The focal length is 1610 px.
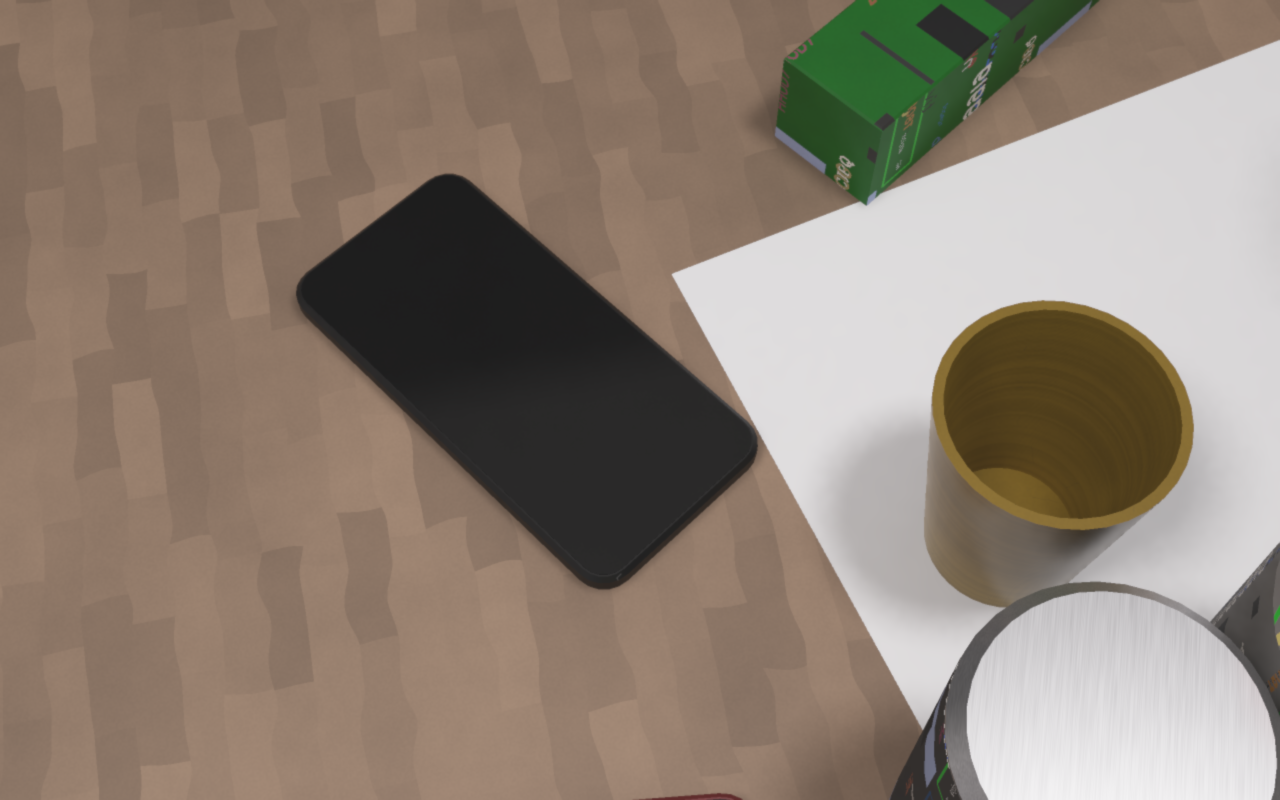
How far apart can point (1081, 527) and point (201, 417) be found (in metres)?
0.272

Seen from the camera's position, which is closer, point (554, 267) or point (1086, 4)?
point (554, 267)

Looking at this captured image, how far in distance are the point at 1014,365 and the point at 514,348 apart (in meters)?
0.157

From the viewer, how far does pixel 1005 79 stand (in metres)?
0.566

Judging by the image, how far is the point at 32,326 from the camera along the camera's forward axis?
1.718 ft

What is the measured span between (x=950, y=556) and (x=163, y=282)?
0.887 feet

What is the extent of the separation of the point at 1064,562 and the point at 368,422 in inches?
8.53

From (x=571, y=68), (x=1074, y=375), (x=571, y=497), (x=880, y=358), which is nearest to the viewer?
(x=1074, y=375)

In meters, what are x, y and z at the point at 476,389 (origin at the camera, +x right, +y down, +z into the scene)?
(-0.051, -0.003, 0.503)

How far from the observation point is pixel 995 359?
446 millimetres

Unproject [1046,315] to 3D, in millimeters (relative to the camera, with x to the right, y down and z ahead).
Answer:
(110, -23, 434)

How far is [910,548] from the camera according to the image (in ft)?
1.592

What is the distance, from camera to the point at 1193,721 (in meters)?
0.347

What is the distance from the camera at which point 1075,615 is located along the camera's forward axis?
0.358 meters

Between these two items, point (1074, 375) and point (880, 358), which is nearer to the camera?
point (1074, 375)

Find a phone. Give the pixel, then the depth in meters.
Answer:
[529,378], 0.504 meters

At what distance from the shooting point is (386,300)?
51.8 centimetres

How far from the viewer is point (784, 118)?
1.793 feet
